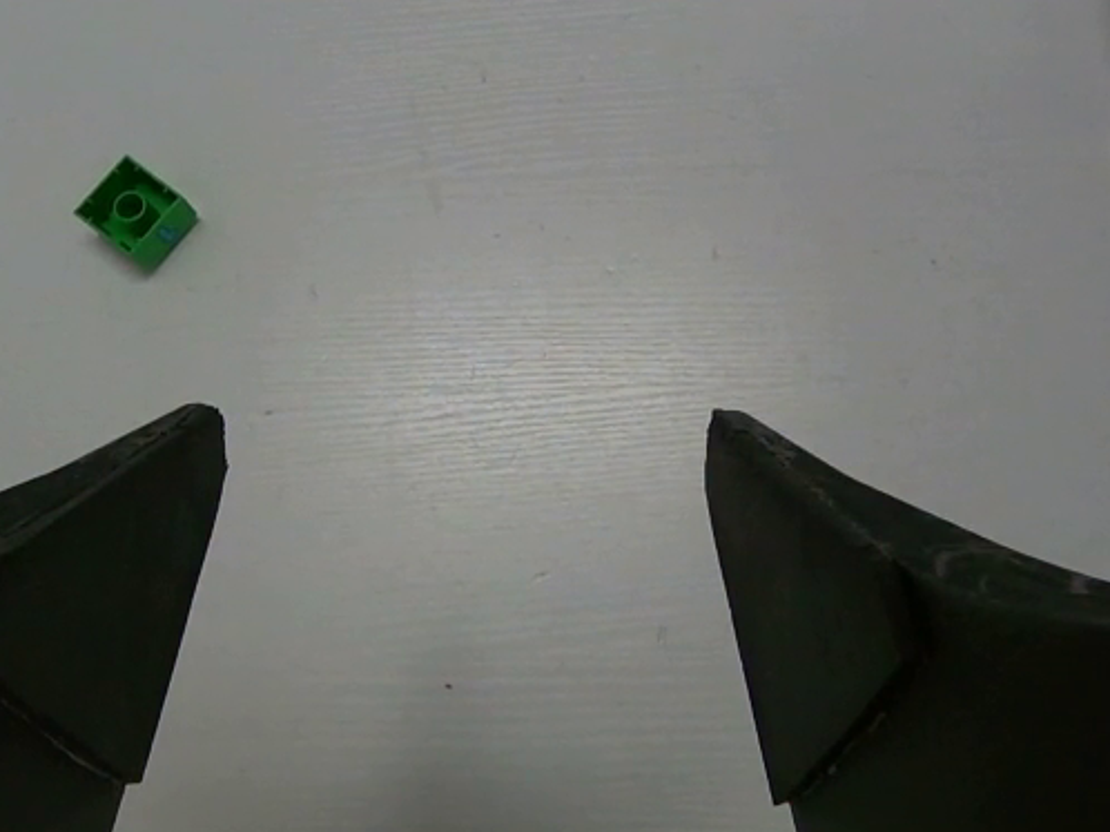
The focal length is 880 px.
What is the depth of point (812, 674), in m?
0.099
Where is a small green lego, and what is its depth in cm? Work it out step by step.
Location: (134, 210)
Edges: (100, 181), (175, 245)
Size in the image = sqrt((175 - 100)^2 + (245 - 181)^2) = 99 px
Actual size: about 3.8 cm
Distance = focal length * actual size / size in the image = 880 * 3.8 / 99 = 33.8 cm
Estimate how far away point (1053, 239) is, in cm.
36.4
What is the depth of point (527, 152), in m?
0.376
